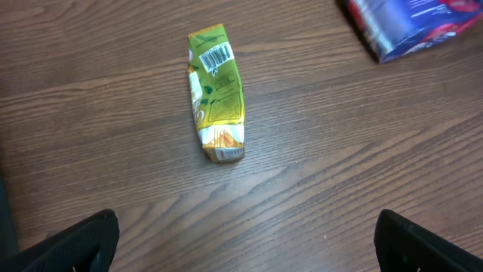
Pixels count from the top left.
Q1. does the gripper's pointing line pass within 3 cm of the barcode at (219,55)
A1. Nope

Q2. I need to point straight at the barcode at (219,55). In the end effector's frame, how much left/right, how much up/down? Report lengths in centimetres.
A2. Left 2.2 cm, then up 3.8 cm

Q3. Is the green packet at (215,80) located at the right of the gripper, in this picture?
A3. Nope

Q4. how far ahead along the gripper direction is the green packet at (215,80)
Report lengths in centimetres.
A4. 16.9 cm

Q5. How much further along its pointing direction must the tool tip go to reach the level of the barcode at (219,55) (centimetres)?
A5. 17.9 cm

